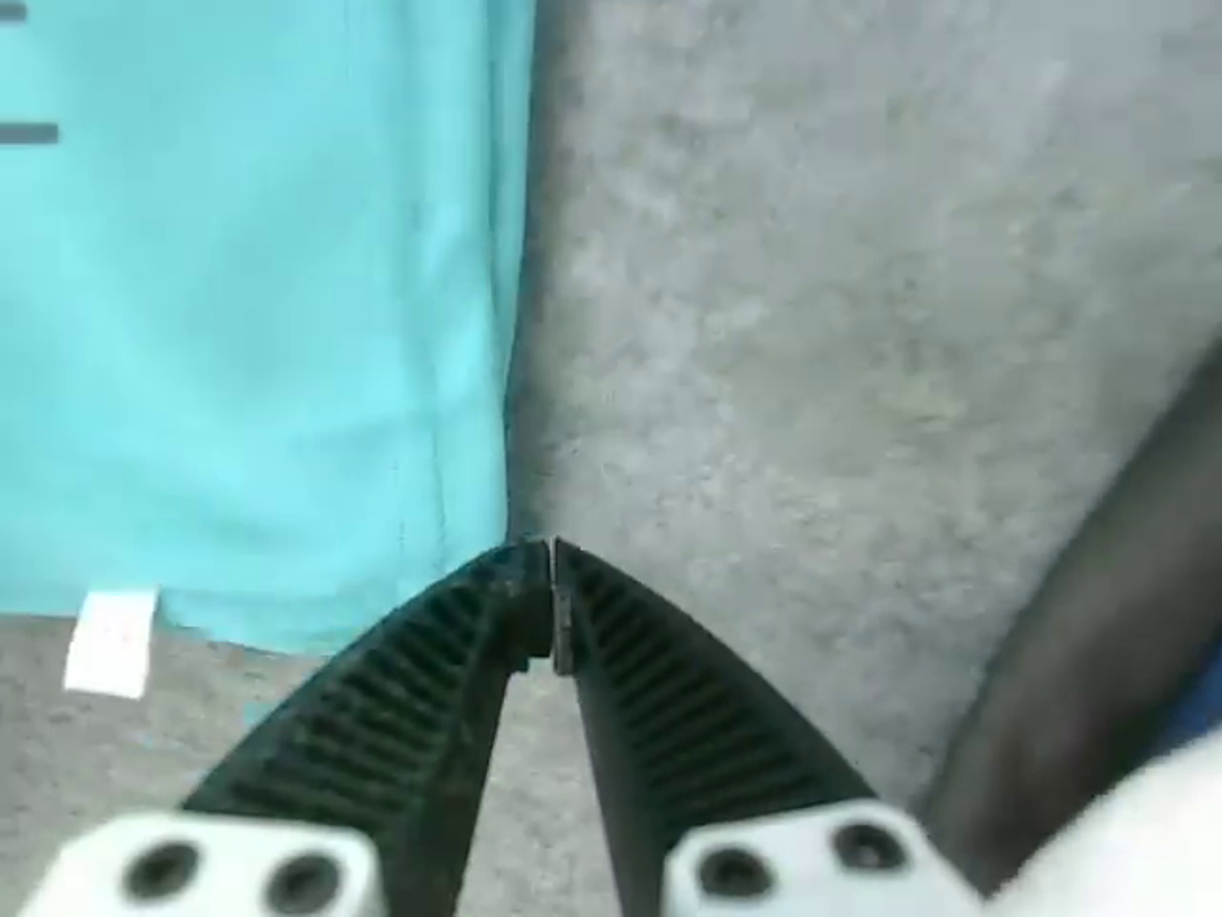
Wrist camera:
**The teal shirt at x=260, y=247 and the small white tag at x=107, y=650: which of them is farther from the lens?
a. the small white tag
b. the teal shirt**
a.

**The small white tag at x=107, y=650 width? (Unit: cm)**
1.6cm

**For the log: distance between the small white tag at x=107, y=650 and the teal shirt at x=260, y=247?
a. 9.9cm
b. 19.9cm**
a.

